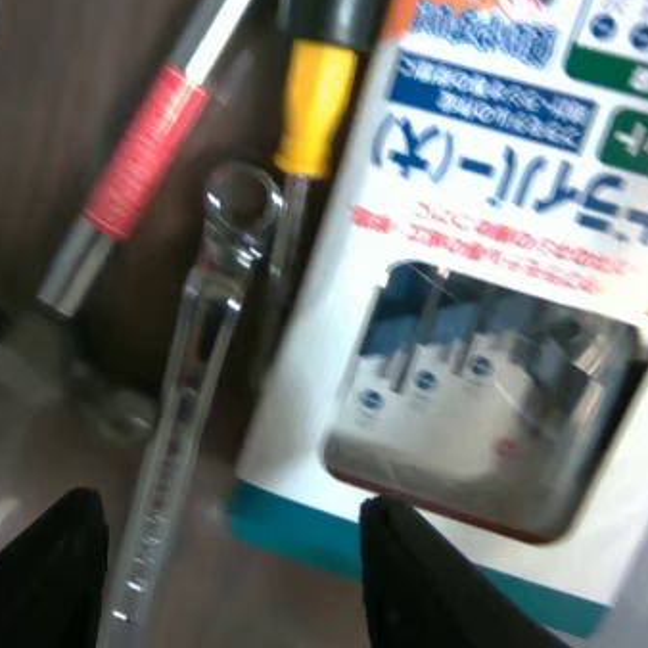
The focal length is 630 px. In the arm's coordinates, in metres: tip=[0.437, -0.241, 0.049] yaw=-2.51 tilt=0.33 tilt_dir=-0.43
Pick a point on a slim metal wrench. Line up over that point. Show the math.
Slim metal wrench: at (242, 194)
Spot straight below the gripper: (253, 457)
Error right in the image: about -0.005 m
Error up in the image: about 0.049 m
Image right, in the arm's axes = (cos(yaw), sin(yaw)) = (cos(-2.51), sin(-2.51)) = (-0.807, -0.590)
Image up, in the arm's axes = (-sin(yaw), cos(yaw)) = (0.590, -0.807)
Move = error right * image right + error up * image up = -0.005 * (-0.807, -0.590) + 0.049 * (0.590, -0.807) = (0.033, -0.037) m
New position = tip + move = (0.437, -0.241) + (0.033, -0.037) = (0.470, -0.278) m
Distance to move = sqrt(0.033^2 + (-0.037)^2) = 0.050 m
Lined up already (within 0.02 m)? 0.050 >= 0.02, so no
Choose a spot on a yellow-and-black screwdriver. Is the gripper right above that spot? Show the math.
Yellow-and-black screwdriver: at (344, 18)
Spot straight below the gripper: (253, 457)
Error right in the image: about 0.014 m
Error up in the image: about 0.079 m
Image right, in the arm's axes = (cos(yaw), sin(yaw)) = (cos(-2.51), sin(-2.51)) = (-0.807, -0.590)
Image up, in the arm's axes = (-sin(yaw), cos(yaw)) = (0.590, -0.807)
Move = error right * image right + error up * image up = 0.014 * (-0.807, -0.590) + 0.079 * (0.590, -0.807) = (0.035, -0.072) m
New position = tip + move = (0.437, -0.241) + (0.035, -0.072) = (0.472, -0.313) m
Distance to move = sqrt(0.035^2 + (-0.072)^2) = 0.080 m
Lined up (within 0.02 m)? 0.080 >= 0.02, so no
